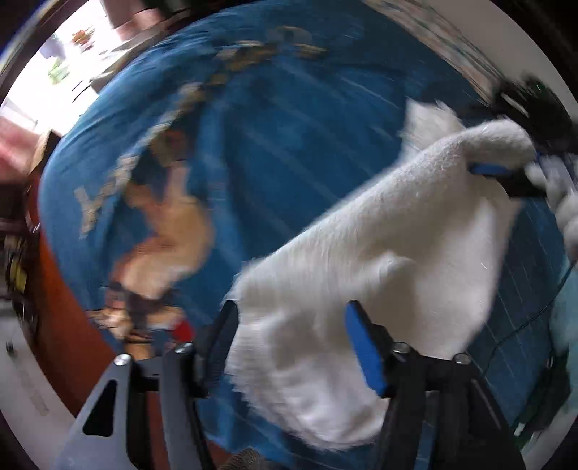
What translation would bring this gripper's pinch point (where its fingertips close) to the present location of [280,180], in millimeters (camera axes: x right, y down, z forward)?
(-13, -116, 142)

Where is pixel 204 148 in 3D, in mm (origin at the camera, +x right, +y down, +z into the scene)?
(-118, -133, 267)

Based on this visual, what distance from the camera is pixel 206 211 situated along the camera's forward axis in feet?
0.847

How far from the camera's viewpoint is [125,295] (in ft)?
0.758

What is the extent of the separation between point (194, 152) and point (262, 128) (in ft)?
0.327

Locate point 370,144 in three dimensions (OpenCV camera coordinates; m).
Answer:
(0.116, -0.148, 0.288)

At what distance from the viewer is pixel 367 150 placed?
287 millimetres

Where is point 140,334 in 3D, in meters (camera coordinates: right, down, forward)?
(-0.198, 0.117, 0.226)

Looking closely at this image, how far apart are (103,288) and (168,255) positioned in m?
0.126

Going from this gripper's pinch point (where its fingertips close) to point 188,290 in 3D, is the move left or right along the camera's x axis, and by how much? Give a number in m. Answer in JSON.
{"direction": "left", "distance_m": 0.123}

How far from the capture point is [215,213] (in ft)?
0.849

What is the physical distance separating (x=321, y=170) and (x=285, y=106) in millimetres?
121

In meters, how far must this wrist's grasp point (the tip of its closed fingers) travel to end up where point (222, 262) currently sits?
0.145

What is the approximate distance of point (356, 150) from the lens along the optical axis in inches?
11.25

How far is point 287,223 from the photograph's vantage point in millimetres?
265

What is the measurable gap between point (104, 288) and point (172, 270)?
124mm

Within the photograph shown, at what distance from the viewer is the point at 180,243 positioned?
249mm

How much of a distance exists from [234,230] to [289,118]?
7.10 inches

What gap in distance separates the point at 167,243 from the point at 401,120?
15.71 inches

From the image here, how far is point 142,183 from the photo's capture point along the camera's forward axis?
0.249 m

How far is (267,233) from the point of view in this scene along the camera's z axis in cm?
26.1
